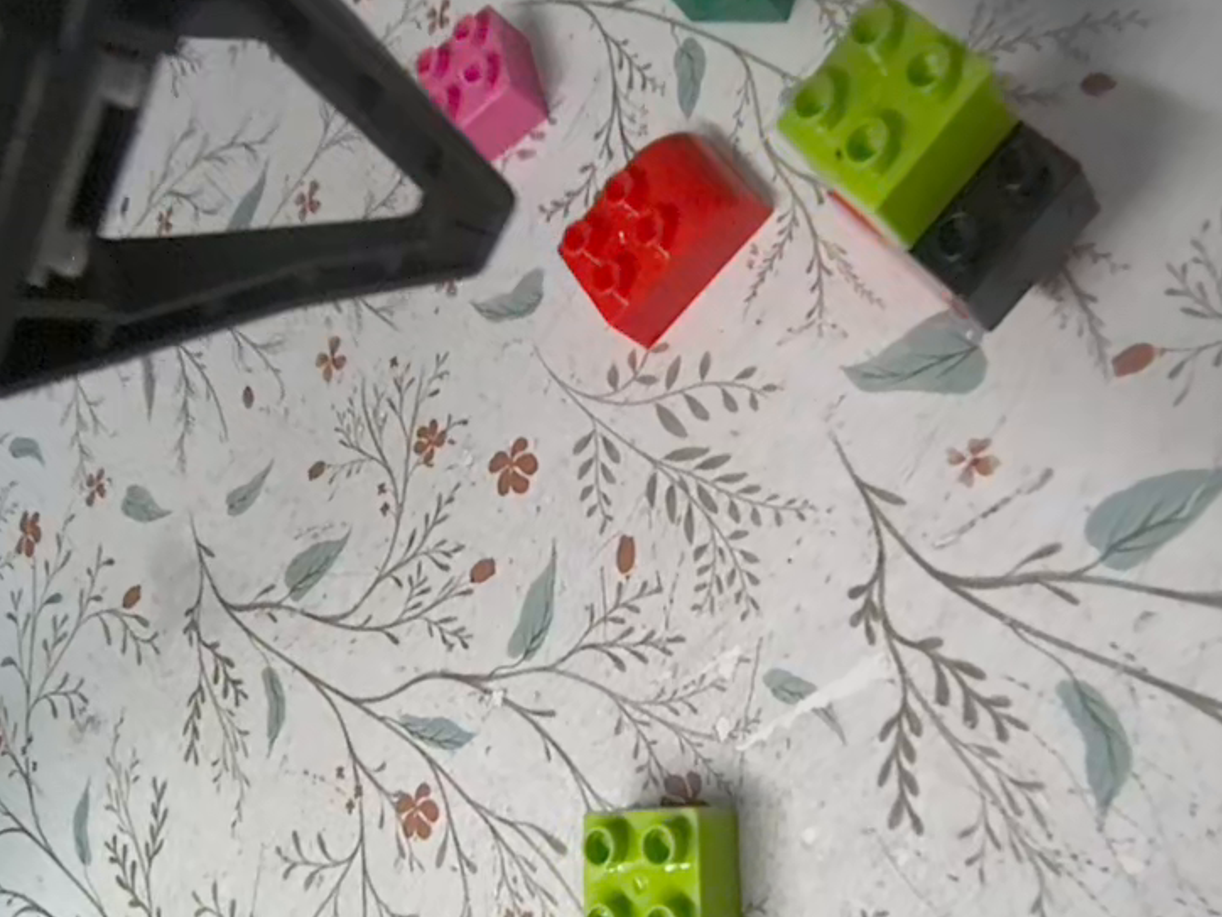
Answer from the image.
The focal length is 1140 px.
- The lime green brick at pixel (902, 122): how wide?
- 0.035 m
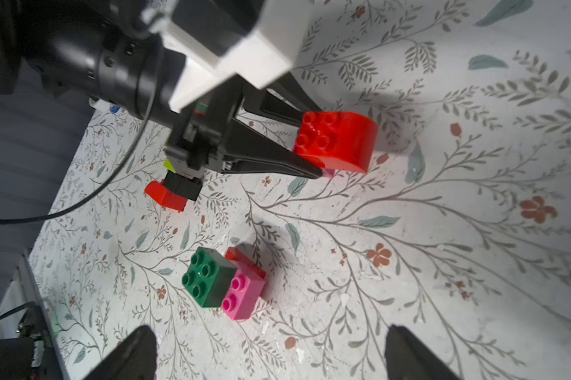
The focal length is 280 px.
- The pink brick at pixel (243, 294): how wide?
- 0.024 m
